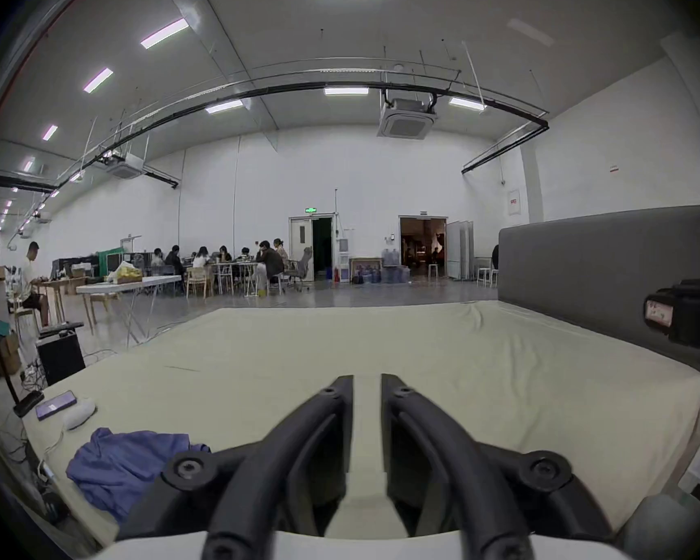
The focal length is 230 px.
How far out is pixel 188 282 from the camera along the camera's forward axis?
457.0 cm

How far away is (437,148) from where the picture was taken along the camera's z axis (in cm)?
684.3

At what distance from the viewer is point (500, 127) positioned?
5674 millimetres

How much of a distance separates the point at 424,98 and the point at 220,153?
697.9 centimetres

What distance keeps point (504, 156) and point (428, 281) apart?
18.807 ft

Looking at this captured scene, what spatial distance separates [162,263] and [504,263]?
672.9 cm

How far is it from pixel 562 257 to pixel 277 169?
7.819 m

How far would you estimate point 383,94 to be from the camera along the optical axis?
325.1cm

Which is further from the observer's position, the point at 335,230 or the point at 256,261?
the point at 335,230

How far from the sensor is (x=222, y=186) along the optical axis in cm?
686.8

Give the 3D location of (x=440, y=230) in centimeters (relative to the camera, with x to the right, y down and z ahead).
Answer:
(314.1, -173.1, 757.5)

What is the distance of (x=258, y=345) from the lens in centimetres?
83.7

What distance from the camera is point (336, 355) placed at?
29.56 inches

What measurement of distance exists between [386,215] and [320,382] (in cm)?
706.0

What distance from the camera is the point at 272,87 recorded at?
2.887m

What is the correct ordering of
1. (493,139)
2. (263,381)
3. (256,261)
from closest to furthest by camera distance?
1. (263,381)
2. (256,261)
3. (493,139)

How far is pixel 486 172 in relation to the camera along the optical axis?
22.674 ft

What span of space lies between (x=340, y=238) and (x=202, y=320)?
609.4cm

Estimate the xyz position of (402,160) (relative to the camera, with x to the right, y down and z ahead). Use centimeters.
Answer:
(170.3, -397.8, 691.2)

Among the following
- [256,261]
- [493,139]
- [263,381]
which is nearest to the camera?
[263,381]

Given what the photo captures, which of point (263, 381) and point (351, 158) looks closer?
point (263, 381)

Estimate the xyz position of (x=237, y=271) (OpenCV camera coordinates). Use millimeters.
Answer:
(-2940, -206, 5598)

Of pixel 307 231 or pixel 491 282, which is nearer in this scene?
pixel 491 282
